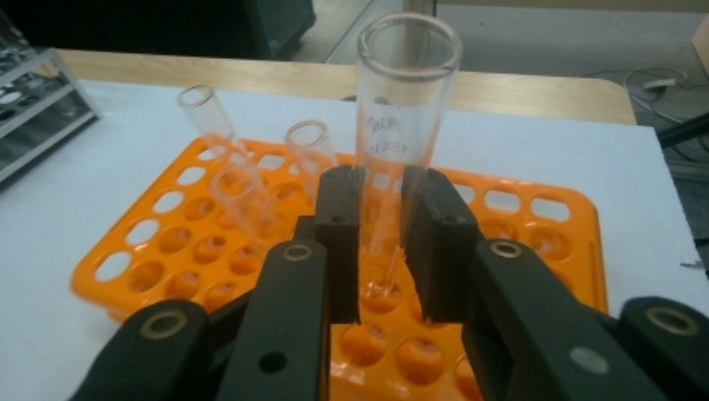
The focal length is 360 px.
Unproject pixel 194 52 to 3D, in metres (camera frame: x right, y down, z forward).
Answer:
(-0.636, -0.591, 1.446)

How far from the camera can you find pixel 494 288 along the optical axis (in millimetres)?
65

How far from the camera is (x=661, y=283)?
7.76 inches

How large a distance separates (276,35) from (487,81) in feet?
4.819

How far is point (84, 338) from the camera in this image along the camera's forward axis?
0.211 metres

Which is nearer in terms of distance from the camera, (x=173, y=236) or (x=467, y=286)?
(x=467, y=286)

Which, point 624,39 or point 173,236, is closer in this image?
point 173,236

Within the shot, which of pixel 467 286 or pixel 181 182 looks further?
pixel 181 182

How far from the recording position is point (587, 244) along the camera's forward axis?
161 millimetres

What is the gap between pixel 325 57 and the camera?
6.141 feet

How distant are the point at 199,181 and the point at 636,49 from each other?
2.037 metres

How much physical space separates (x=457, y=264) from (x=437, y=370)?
73mm

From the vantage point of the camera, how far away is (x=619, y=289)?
7.75 inches

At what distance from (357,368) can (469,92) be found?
30.8 cm

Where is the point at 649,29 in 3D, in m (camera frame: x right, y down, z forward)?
(1.399, -0.810, 1.708)

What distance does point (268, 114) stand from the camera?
0.344 meters

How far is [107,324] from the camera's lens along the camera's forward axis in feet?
0.706
